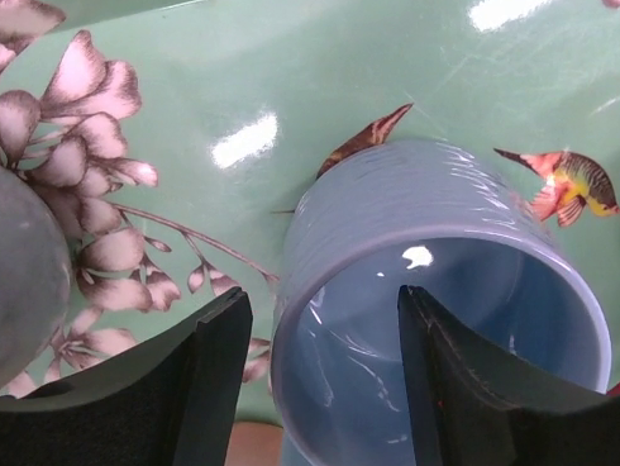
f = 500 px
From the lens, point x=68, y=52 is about 194 millimetres away.
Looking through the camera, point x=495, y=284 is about 193 millimetres away.
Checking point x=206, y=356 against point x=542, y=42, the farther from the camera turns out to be point x=542, y=42.
